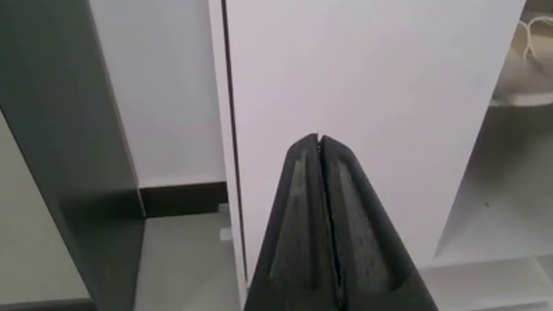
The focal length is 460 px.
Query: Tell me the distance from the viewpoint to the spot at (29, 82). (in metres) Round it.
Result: 0.42 metres
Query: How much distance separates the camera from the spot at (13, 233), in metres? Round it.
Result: 0.46 metres
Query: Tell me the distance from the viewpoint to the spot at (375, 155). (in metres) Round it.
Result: 0.46 metres
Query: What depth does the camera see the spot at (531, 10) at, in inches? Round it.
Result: 26 inches
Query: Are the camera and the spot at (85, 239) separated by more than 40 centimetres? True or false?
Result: true
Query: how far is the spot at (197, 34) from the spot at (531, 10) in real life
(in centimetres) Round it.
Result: 48 centimetres
